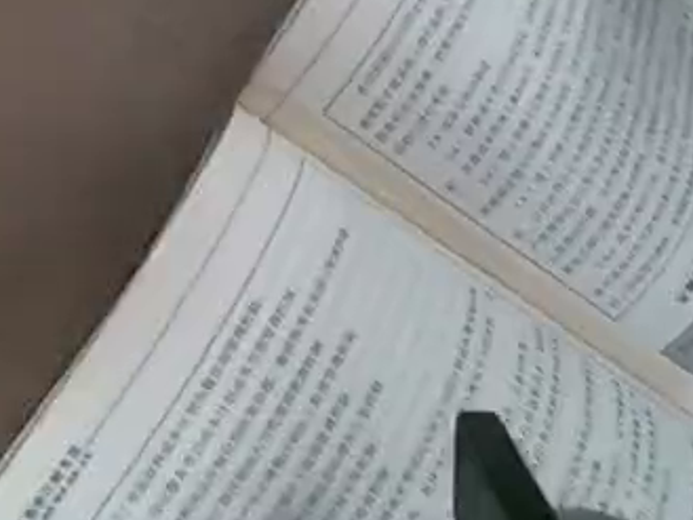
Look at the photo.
Query: Alignment to the book, two components please: lateral and vertical. Answer in meters.
Result: 0.095 right, 0.032 up
Query: With 0.057 m more along my pointing direction, would I still be short of the book?
Result: Yes.
